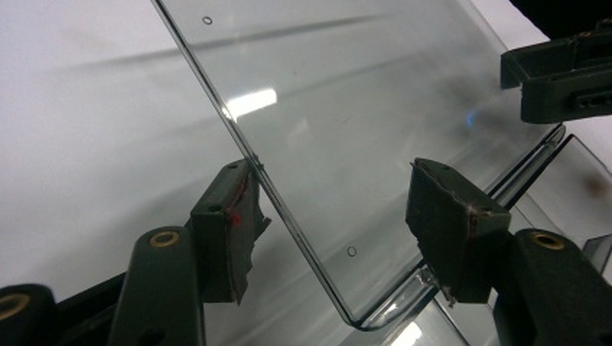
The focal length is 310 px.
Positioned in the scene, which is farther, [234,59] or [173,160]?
[234,59]

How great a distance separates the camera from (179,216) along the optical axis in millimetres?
121

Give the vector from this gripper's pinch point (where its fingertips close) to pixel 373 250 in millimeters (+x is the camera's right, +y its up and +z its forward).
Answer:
(21, -29, 32)

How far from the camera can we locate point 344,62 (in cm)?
20.6

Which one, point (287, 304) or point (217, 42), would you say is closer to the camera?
point (287, 304)

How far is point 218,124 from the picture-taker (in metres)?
0.148

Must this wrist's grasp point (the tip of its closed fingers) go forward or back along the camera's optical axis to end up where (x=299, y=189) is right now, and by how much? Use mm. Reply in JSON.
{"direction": "forward", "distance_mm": 34}

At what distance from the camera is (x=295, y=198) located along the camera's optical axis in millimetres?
143

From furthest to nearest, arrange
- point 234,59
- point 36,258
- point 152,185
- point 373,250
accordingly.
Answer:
point 234,59
point 373,250
point 152,185
point 36,258

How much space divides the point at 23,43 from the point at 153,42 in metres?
0.051

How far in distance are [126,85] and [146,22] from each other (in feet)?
0.150

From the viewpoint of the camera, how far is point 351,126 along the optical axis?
0.179 m

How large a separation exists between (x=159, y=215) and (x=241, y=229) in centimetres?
5.3

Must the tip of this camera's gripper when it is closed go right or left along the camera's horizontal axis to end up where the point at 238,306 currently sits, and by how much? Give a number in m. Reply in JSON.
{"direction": "left", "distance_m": 0.035}

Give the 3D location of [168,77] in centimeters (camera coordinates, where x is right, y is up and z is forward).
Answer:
(-6.6, 4.6, 15.1)

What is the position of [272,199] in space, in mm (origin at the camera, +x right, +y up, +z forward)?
(-14, -12, 138)

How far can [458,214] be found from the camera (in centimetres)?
6.7

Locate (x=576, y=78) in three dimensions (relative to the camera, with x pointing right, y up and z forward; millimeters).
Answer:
(125, 43, 142)

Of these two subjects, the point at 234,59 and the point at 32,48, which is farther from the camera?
the point at 234,59

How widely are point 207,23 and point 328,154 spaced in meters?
0.103

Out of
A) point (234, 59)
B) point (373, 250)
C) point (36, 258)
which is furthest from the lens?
point (234, 59)

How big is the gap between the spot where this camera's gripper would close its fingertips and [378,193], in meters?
0.057

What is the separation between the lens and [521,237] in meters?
0.061

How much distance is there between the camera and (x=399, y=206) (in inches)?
6.37

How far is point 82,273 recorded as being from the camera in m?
0.102

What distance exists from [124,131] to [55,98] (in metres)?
0.030

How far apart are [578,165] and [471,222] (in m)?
0.266
